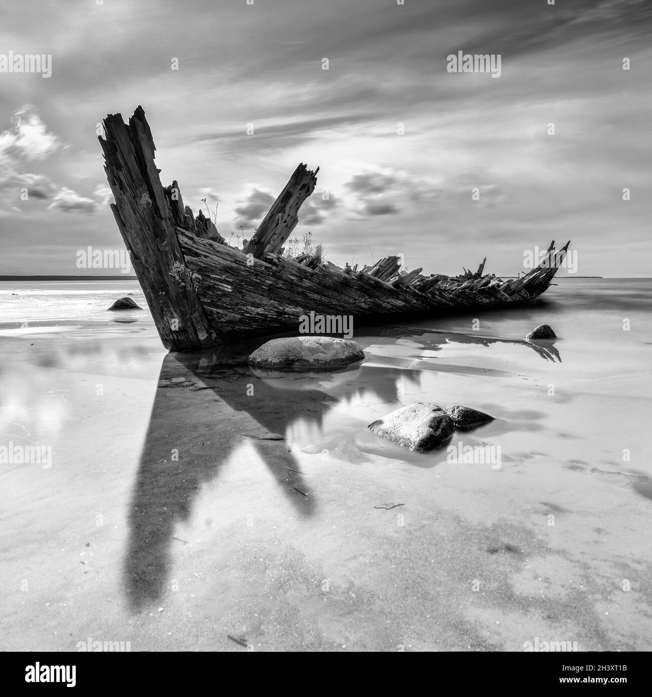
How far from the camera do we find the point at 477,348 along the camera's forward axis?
939 cm

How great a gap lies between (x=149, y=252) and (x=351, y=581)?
7.02 meters

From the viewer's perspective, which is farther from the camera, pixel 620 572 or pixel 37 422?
pixel 37 422

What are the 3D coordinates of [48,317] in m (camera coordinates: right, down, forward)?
(-10.39, -1.15, 16.95)

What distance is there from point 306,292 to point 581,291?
119 ft

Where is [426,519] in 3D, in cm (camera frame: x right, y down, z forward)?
(60, 102, 270)

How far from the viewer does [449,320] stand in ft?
51.4

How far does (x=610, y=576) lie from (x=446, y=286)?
55.4 ft

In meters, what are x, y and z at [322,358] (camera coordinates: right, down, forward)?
(-0.05, 0.16, 7.21)

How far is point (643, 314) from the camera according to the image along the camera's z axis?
688 inches

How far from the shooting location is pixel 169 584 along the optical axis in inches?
84.3

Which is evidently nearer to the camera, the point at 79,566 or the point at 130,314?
the point at 79,566

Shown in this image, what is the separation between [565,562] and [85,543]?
254 cm

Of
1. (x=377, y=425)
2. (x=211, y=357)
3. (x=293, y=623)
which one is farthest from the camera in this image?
(x=211, y=357)

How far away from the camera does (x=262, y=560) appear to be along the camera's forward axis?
7.61ft

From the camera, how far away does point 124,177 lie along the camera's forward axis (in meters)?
7.41

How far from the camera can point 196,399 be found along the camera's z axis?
536cm

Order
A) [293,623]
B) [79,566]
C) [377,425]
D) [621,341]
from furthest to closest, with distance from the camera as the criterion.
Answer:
[621,341]
[377,425]
[79,566]
[293,623]

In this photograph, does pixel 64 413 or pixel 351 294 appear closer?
pixel 64 413

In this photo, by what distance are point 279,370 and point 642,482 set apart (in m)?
4.90

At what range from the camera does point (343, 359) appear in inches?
290

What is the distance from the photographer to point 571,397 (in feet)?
17.3

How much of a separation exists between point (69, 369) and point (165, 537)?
17.6 ft
